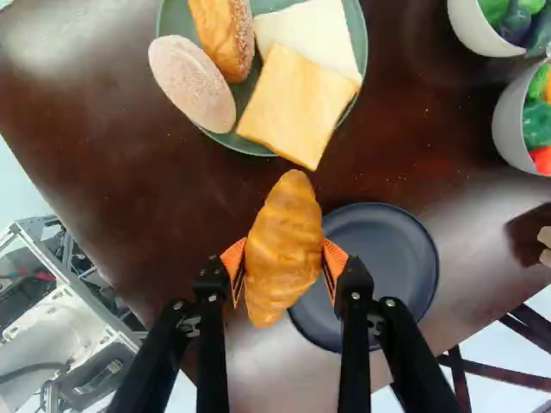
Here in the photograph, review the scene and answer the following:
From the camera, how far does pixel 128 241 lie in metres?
0.29

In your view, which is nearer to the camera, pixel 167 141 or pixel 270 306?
pixel 270 306

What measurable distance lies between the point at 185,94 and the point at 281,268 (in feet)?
0.67

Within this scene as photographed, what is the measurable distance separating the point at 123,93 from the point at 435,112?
1.434 ft

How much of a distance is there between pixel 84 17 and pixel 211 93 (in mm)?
209

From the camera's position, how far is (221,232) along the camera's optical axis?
304 millimetres

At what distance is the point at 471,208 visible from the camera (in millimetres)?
338

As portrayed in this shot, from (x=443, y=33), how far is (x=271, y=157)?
1.008ft

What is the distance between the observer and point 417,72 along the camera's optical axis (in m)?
0.29

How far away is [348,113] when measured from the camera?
0.29 metres

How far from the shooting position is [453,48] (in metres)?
0.29

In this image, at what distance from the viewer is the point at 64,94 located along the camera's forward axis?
0.25m

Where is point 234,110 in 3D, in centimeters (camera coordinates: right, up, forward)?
(-5.9, 12.5, 24.7)

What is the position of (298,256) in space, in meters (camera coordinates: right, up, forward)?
(0.011, -0.033, 0.158)

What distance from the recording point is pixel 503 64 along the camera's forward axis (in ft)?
0.99

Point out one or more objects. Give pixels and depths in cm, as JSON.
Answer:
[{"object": "empty dark plate", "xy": [392, 258], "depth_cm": 33.4}, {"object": "green plate", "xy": [250, 145], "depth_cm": 27.3}, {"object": "white bowl", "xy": [508, 129], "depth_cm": 27.1}, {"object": "golden croissant", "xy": [288, 242], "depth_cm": 15.6}]

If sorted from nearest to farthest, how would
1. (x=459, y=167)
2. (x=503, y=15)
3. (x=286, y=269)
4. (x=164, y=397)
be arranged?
(x=164, y=397) < (x=286, y=269) < (x=503, y=15) < (x=459, y=167)

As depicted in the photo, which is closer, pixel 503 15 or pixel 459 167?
pixel 503 15
